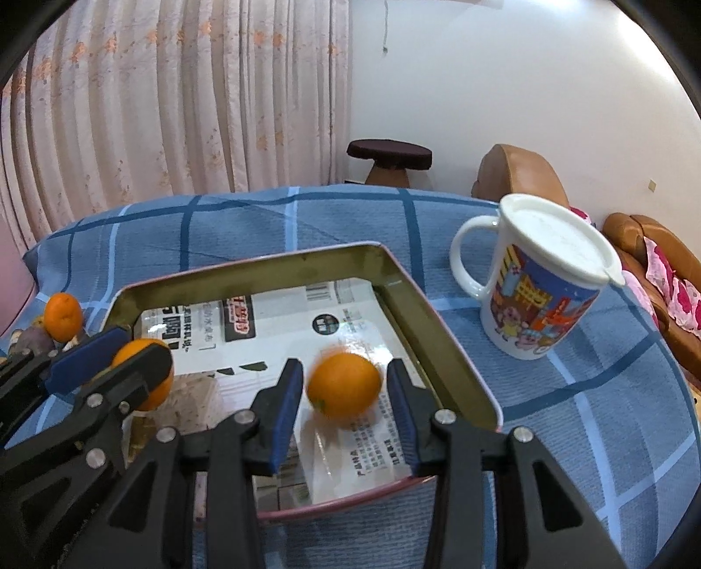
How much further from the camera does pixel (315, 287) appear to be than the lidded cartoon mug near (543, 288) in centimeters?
8.3

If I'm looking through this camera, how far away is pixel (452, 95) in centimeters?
154.3

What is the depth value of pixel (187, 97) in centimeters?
81.6

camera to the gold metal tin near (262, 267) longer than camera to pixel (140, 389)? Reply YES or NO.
YES.

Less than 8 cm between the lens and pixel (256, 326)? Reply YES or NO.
NO.

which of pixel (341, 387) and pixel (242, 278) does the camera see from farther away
pixel (242, 278)

